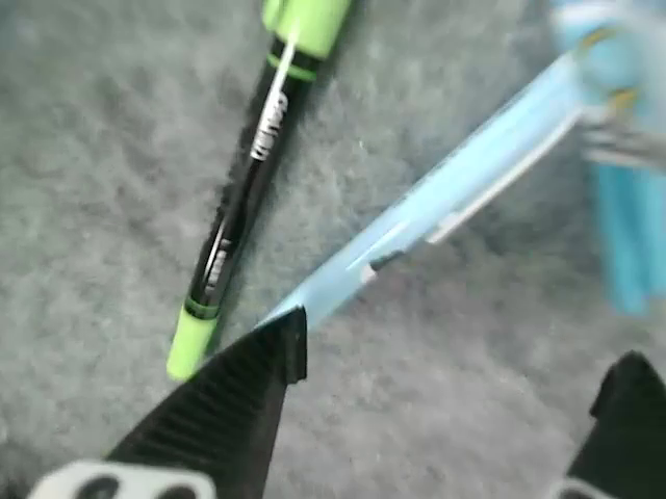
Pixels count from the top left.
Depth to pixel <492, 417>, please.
15.3 cm
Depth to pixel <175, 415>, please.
8.8 cm
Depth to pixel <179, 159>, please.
11.4 cm
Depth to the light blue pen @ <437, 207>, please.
11.4 cm
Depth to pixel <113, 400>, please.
15.8 cm
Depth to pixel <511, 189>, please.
11.4 cm
